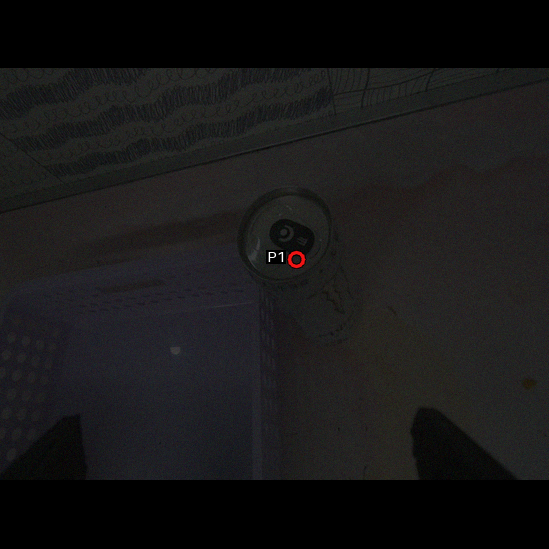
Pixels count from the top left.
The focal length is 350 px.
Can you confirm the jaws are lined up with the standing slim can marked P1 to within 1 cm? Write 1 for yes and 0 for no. 0
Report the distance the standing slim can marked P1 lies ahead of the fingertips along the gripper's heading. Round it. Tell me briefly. Roughly 9 cm.
